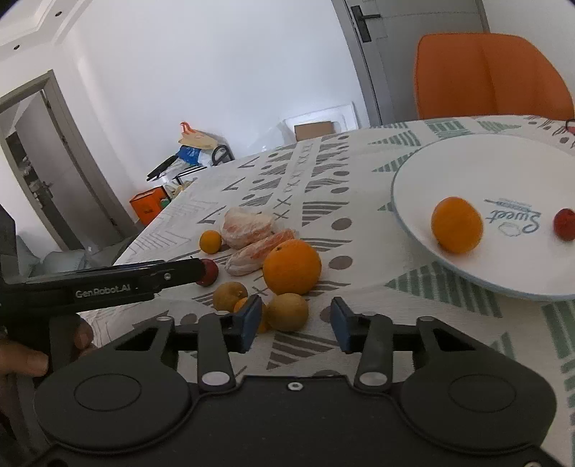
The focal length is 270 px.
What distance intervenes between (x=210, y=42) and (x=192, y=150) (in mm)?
765

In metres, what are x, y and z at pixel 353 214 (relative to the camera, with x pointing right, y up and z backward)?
(0.051, 0.021, -0.237)

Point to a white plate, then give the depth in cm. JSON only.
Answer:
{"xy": [424, 172], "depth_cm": 20.6}

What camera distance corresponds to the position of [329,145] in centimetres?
40.1

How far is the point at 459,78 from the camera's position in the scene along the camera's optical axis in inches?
18.28

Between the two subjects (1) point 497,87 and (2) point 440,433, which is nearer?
(2) point 440,433

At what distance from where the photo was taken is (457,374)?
2.02 inches

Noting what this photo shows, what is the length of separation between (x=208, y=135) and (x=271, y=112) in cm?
52.1

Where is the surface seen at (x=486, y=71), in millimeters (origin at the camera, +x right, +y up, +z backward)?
(479, 420, -447)

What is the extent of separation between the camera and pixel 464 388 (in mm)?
46

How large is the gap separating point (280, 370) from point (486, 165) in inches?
9.78

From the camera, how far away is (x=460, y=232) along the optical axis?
0.461 ft

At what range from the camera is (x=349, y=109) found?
4.712 feet

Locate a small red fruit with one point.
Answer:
(564, 224)

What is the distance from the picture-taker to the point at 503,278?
0.420 ft

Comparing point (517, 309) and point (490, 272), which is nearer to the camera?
point (517, 309)

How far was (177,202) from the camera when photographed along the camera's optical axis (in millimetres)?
449

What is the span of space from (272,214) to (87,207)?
288.7cm

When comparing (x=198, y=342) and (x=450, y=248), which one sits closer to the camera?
(x=198, y=342)
